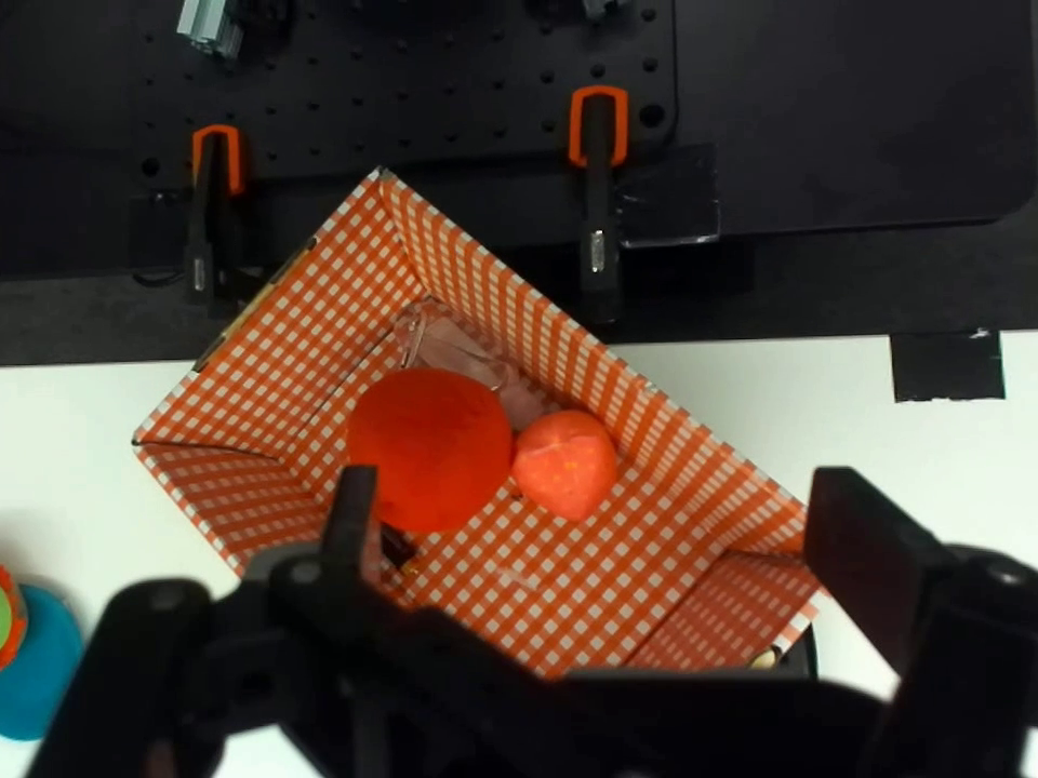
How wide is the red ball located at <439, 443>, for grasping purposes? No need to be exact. Around 3 inches.
